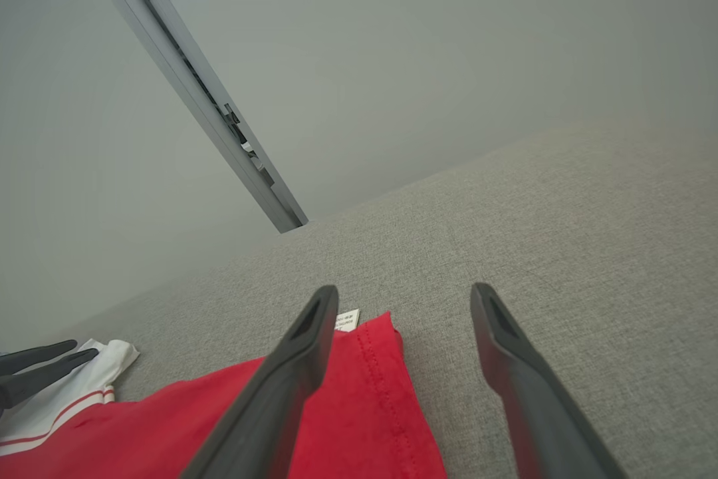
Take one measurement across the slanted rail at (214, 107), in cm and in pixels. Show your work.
Real size ≈ 7.3 cm
Opposite edges: (196, 121), (230, 97)
Size in the image = √((230 - 196)² + (121 - 97)²) = 42 px
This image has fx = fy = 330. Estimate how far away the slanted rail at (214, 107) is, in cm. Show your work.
Distance = focal length · real size / size in the image = 330 · 7.3 / 42 = 57.4 cm
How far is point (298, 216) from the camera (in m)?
0.685
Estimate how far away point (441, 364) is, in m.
0.171
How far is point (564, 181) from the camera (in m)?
0.267
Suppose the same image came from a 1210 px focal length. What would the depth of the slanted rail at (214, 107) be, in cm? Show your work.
Distance = focal length · real size / size in the image = 1210 · 7.3 / 42 = 210.3 cm
